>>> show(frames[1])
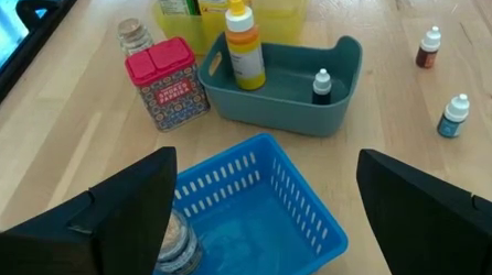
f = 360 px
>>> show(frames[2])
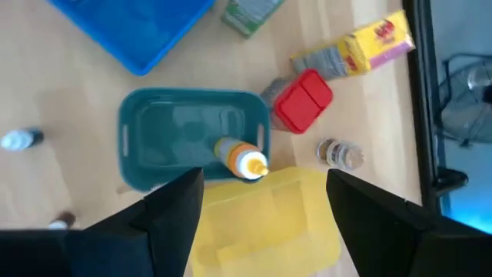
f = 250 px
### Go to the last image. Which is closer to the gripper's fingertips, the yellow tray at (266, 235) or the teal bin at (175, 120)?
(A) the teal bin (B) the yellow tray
(A)

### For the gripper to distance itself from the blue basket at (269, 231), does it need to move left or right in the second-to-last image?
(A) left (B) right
(A)

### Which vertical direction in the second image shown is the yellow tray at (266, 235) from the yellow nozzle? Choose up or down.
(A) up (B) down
(B)

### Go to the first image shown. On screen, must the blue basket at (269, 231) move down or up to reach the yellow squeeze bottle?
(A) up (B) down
(A)

